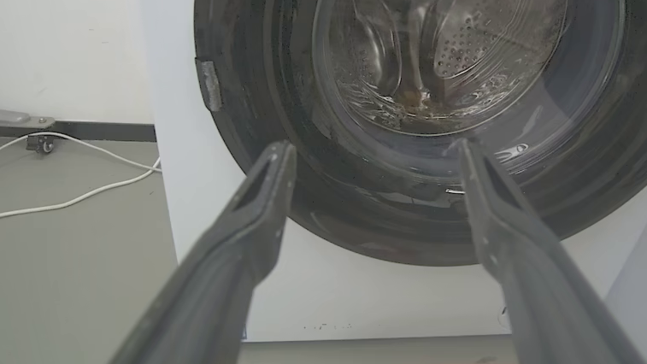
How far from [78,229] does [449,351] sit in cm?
75.6

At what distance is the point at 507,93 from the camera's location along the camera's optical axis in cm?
45.8

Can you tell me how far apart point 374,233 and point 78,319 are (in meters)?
0.541

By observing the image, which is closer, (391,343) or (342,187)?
(342,187)

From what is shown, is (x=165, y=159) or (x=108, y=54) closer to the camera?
(x=165, y=159)

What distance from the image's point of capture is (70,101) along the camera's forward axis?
118.0 cm

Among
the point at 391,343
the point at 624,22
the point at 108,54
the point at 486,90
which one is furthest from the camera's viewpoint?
the point at 108,54

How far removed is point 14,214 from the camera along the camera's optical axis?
98.2 cm

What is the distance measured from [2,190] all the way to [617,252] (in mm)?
1236

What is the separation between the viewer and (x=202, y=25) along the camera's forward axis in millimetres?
336

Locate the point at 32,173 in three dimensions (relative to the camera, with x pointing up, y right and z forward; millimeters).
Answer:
(24, -691, 1107)

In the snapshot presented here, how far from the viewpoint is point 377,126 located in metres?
0.481

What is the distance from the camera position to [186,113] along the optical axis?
1.469 feet

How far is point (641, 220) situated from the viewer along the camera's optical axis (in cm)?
51.0

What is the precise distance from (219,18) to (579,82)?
1.164ft

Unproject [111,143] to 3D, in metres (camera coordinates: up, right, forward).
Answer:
(0.111, -0.568, 1.226)

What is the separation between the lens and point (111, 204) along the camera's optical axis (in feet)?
3.294

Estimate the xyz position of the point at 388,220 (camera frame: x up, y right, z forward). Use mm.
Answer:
(-45, 77, 498)

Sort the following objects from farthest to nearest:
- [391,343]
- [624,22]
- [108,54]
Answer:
[108,54]
[391,343]
[624,22]

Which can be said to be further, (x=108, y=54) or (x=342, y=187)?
(x=108, y=54)

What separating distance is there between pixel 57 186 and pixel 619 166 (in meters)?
1.131

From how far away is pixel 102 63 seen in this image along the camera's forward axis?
1.105 metres

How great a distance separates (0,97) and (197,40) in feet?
3.644
